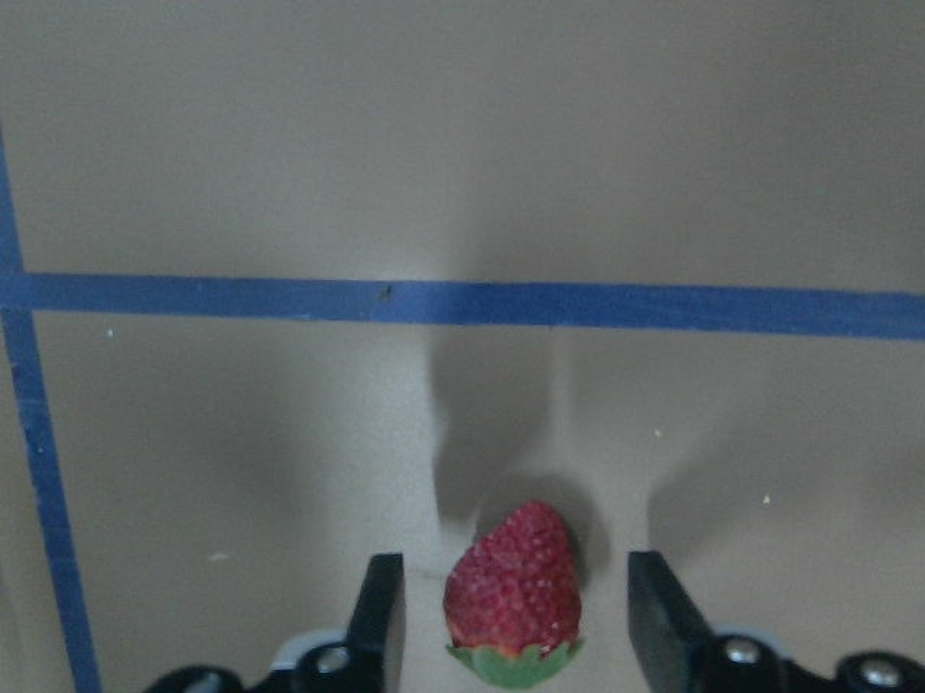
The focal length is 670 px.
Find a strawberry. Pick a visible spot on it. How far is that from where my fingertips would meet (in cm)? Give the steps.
Where the fingertips would meet: at (515, 590), depth ~ 16.0 cm
Strawberry: at (512, 602), depth ~ 13.7 cm
Forward = object depth - fingertip depth = 13.7 - 16.0 = -2.3 cm
Right of the fingertips ~ -0.2 cm
Down from the fingertips ~ -0.6 cm
Total distance = sqrt(forward**2 + right**2 + down**2) = sqrt((-2.3)**2 + (-0.2)**2 + (-0.6)**2) = 2.4 cm
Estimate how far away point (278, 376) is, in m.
0.165
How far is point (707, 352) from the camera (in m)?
0.146
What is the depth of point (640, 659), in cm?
12.8
